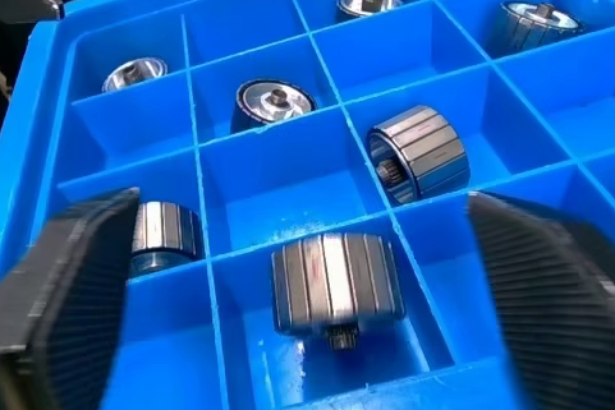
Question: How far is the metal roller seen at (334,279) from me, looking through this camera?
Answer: approx. 134mm

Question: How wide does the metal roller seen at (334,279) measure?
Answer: approx. 34mm

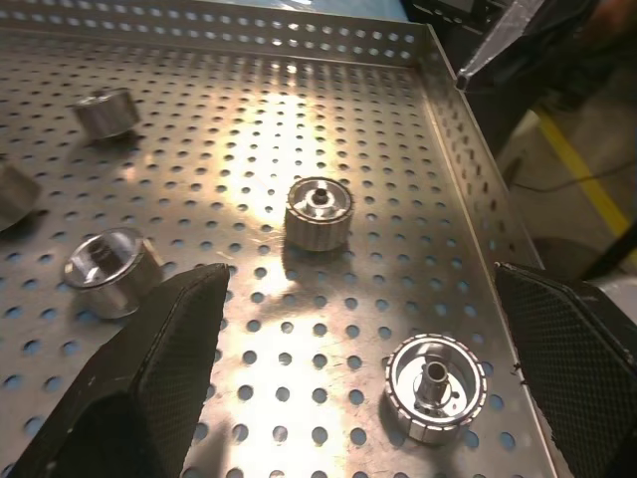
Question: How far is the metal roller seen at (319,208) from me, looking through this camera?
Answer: approx. 193mm

